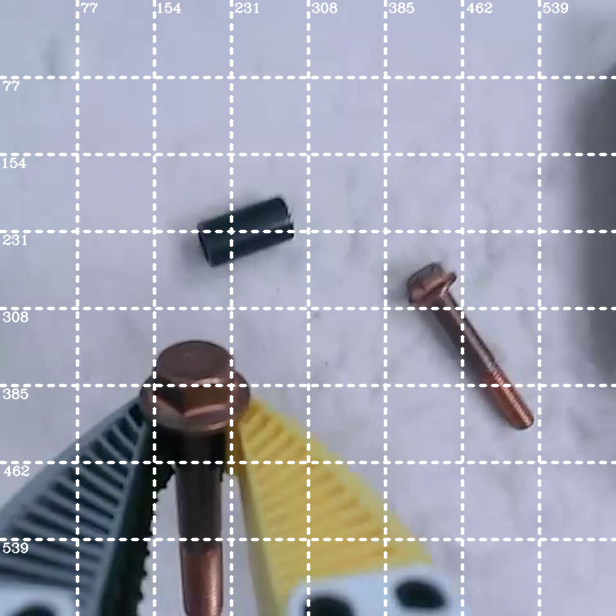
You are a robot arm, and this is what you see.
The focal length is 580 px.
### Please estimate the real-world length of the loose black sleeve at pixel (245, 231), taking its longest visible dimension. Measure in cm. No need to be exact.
4

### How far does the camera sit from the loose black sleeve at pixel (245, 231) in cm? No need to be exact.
22

